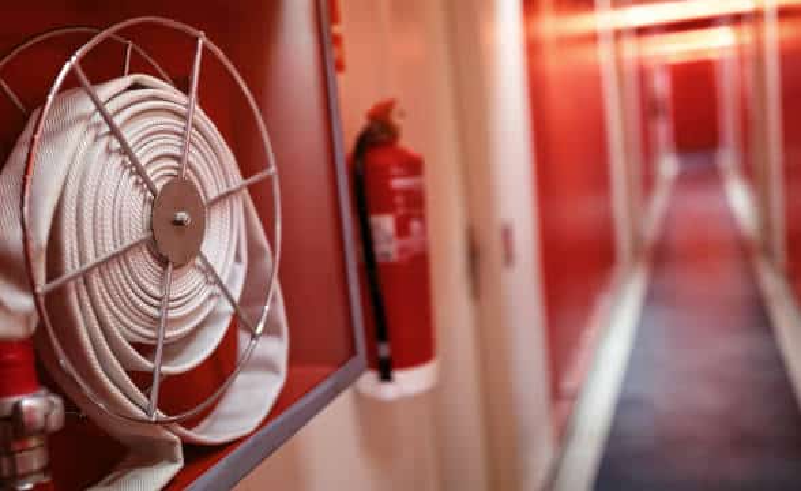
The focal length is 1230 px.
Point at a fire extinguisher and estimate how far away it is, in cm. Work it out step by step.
Position in the image: (393, 261)
Edge pixels: (382, 102), (403, 394)
Apparent span = √((403 − 382)² + (394 − 102)²) = 293 px
True span ≈ 49.3 cm
Distance = focal length × true span ÷ apparent span = 1230 × 49.3 ÷ 293 = 207.0 cm
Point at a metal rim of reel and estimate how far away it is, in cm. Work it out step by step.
Position in the image: (145, 177)
Edge pixels: (139, 19), (164, 423)
Apparent span = √((164 − 139)² + (423 − 19)²) = 405 px
True span ≈ 46.2 cm
Distance = focal length × true span ÷ apparent span = 1230 × 46.2 ÷ 405 = 140.3 cm
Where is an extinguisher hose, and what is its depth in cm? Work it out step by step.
Position in the image: (369, 255)
Edge pixels: (358, 135), (386, 381)
Apparent span = √((386 − 358)² + (381 − 135)²) = 248 px
True span ≈ 41.7 cm
Distance = focal length × true span ÷ apparent span = 1230 × 41.7 ÷ 248 = 206.8 cm
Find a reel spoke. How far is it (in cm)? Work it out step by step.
Position in the image: (160, 341)
Edge pixels: (151, 420), (169, 261)
Apparent span = √((169 − 151)² + (420 − 261)²) = 160 px
True span ≈ 18.9 cm
Distance = focal length × true span ÷ apparent span = 1230 × 18.9 ÷ 160 = 145.3 cm
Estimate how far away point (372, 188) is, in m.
2.045
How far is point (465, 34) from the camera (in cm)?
272.3
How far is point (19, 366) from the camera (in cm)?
132.4
